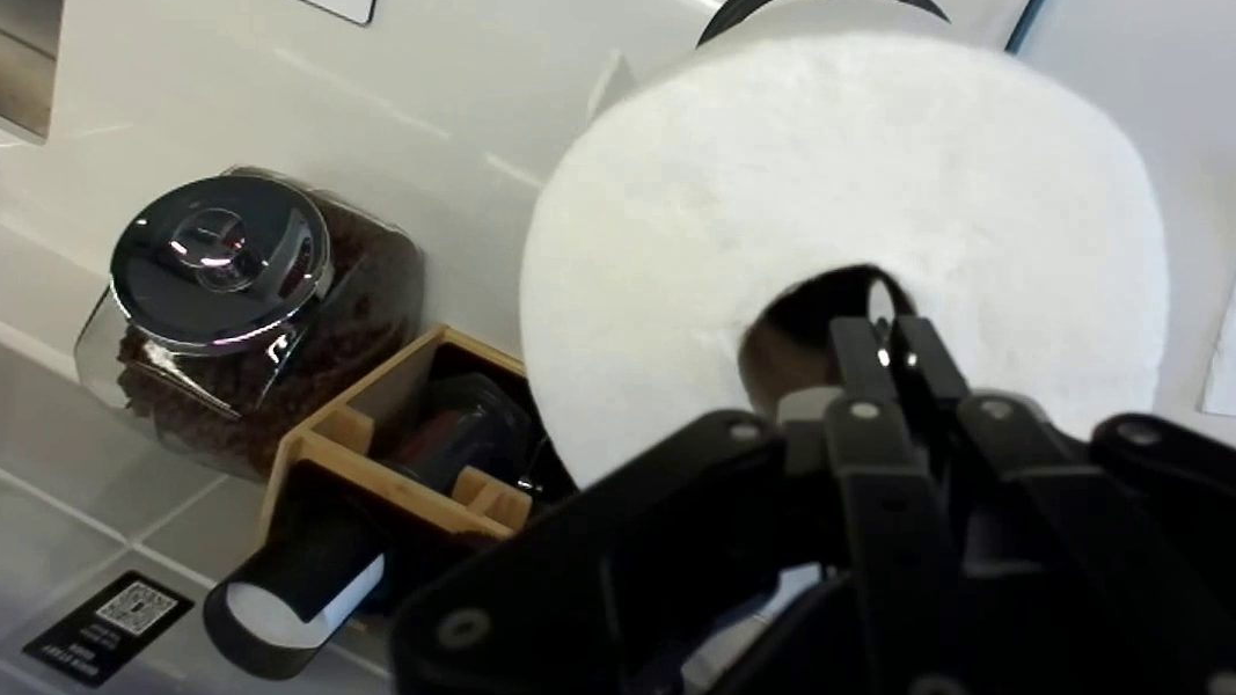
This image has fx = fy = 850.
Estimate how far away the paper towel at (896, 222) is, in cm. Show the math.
True size: about 13.2 cm
Endpoints: (523, 258), (1153, 198)
Size in pixels = sqrt((1153 - 523)^2 + (258 - 198)^2) = 633 px
Depth = focal length * true size / size in pixels = 850 * 13.2 / 633 = 17.7 cm
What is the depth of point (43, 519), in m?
0.624
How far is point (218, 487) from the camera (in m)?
0.694
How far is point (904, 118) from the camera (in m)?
0.169
